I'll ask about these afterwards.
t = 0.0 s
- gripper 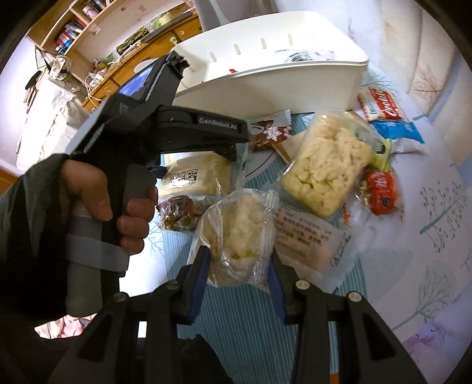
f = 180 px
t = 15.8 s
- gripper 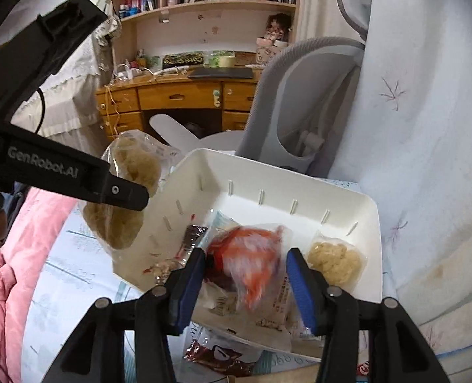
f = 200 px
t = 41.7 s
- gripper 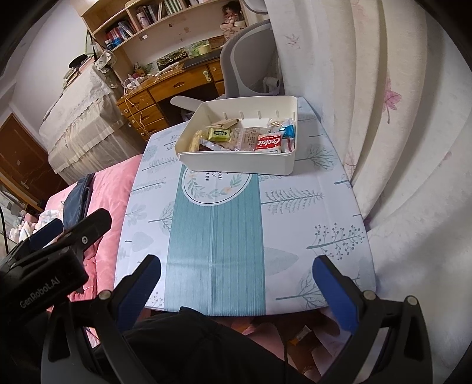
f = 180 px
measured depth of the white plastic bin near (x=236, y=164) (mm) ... 423
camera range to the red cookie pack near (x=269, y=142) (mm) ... 380
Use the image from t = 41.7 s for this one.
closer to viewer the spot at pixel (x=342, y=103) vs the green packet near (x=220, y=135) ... spot at pixel (x=342, y=103)
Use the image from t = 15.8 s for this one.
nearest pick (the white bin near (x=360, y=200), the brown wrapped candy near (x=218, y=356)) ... brown wrapped candy
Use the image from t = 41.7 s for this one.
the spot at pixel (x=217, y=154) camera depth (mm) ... 400
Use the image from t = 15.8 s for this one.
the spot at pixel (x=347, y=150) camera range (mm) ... 418
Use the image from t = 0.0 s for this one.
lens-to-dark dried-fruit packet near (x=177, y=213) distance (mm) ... 179
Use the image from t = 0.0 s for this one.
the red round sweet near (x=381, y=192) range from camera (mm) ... 128
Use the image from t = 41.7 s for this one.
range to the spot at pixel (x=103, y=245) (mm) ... 636
